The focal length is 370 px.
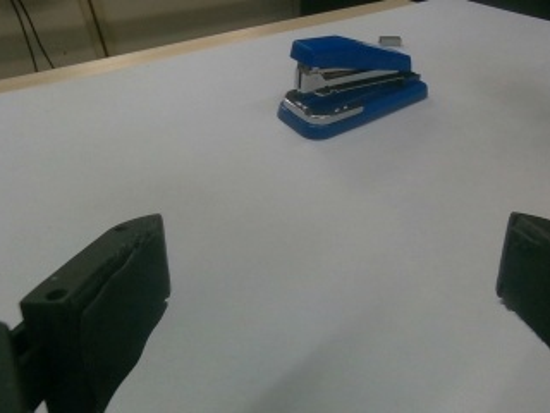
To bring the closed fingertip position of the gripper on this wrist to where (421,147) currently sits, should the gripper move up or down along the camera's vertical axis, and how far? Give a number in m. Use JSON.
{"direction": "up", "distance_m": 0.051}

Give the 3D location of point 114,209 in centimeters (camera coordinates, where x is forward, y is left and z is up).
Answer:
(22.6, 9.5, -0.2)

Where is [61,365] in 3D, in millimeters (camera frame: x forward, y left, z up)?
(63, 35, -26)

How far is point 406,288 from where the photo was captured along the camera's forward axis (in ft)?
0.587

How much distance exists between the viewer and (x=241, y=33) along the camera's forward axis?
1.717ft

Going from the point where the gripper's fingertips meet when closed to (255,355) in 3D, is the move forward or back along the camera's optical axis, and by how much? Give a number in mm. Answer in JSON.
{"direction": "forward", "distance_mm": 44}

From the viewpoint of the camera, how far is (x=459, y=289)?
0.178m

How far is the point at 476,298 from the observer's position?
0.569 ft

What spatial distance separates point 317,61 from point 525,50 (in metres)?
0.314

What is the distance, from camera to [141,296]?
79 mm

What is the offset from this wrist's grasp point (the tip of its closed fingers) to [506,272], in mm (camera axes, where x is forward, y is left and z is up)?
(-27, -40, -8)

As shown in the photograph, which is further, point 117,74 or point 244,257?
point 117,74

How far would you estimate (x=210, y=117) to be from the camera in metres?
0.305

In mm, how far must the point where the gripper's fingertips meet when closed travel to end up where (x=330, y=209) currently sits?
111

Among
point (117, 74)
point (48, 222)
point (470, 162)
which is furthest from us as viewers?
point (117, 74)

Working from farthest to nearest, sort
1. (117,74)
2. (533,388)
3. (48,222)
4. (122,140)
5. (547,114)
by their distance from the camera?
(117,74) → (547,114) → (122,140) → (48,222) → (533,388)

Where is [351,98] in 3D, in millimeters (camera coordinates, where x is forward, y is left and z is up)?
(292, -61, 85)

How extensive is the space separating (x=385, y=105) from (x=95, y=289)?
0.924 feet

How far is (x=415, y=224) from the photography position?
0.692ft

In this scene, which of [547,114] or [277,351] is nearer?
[277,351]

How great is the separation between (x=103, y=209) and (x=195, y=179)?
56 mm

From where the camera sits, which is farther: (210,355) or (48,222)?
(48,222)

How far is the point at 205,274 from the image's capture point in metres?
0.188

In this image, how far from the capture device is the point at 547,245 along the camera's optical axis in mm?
74

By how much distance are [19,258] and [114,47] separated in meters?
1.388

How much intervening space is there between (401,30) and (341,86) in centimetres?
24.7

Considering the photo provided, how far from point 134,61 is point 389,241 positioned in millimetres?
393
